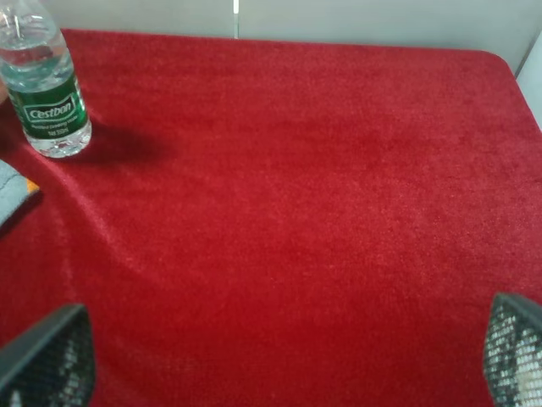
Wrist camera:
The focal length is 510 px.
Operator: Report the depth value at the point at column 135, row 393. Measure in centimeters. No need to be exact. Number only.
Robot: 36
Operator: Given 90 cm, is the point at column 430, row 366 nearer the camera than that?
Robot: Yes
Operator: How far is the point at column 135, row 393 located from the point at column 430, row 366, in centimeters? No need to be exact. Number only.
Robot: 22
